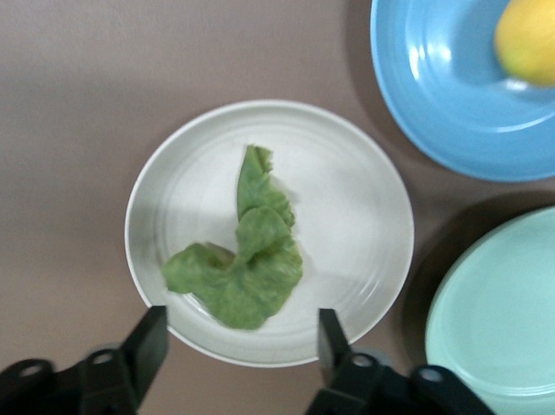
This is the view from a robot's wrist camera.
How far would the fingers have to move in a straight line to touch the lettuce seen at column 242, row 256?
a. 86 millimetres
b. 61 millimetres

a

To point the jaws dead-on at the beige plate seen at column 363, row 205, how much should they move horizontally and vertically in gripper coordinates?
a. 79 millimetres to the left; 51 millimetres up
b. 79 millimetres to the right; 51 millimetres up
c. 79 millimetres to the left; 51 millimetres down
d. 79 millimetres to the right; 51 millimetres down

b

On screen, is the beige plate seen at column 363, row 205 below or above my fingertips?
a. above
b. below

a

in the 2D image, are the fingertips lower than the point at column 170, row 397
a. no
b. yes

a

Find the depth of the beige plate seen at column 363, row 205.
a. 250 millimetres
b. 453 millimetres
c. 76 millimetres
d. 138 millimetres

a

